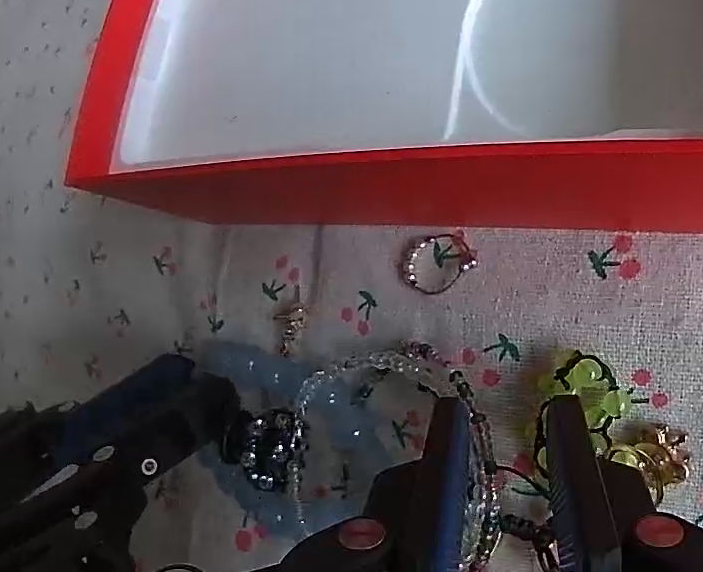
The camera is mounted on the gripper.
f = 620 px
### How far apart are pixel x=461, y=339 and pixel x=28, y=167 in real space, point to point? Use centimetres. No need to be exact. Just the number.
28

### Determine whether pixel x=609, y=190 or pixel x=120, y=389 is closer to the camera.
pixel x=609, y=190

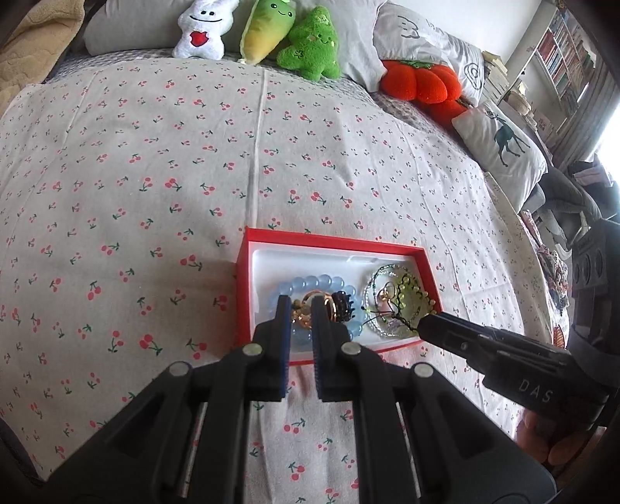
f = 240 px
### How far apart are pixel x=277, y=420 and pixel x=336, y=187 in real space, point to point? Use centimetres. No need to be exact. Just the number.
25

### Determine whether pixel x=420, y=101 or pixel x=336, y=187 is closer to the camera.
pixel x=336, y=187

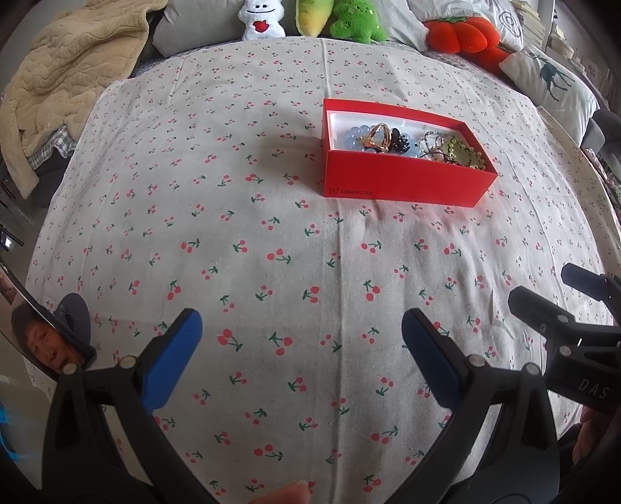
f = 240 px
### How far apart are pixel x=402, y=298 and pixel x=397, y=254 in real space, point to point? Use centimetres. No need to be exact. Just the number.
4

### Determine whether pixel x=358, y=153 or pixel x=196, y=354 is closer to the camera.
pixel x=196, y=354

